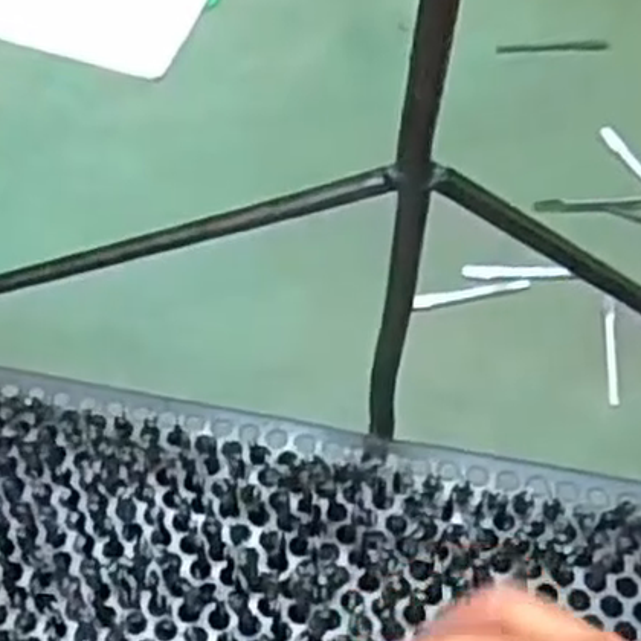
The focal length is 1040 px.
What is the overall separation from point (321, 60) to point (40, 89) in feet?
0.582

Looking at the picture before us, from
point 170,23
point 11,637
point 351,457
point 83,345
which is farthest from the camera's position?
point 170,23

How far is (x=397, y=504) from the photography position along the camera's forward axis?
1.340 feet

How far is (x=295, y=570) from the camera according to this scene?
0.393 meters

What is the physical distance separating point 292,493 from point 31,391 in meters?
0.121

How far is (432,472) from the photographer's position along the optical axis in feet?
1.371

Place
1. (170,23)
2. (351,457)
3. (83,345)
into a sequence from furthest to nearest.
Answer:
1. (170,23)
2. (83,345)
3. (351,457)

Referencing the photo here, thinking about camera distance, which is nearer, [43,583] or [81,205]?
[43,583]

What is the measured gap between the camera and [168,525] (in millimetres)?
400

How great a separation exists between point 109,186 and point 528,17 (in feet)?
0.912

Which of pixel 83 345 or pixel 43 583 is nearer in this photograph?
pixel 43 583

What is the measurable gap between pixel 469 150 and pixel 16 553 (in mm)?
355

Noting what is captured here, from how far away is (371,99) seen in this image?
65.1cm

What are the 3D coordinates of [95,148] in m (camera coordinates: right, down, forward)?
(-0.137, -0.105, 0.628)

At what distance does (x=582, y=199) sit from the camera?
596mm

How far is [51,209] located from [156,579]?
0.288 m

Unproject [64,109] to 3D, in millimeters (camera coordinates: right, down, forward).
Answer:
(-158, -131, 638)

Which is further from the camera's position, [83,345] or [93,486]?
[83,345]

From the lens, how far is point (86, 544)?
0.394 m

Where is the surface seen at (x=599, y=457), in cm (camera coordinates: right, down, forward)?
(13.0, 6.4, 49.6)

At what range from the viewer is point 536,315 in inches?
21.13

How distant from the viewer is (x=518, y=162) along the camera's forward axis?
611mm

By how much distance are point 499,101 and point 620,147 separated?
0.074 m
